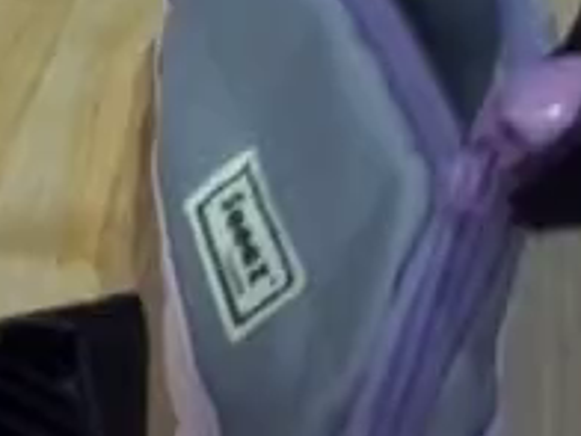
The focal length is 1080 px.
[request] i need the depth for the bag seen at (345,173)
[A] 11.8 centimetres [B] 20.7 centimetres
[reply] B
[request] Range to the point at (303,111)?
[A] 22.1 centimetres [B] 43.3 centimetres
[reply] A
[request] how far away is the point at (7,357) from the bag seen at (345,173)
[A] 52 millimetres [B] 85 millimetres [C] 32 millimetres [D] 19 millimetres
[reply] B
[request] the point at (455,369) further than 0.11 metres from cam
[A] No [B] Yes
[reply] B
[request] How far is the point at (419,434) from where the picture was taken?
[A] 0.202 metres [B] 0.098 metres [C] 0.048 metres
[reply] A
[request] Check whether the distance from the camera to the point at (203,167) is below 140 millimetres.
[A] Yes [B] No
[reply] B
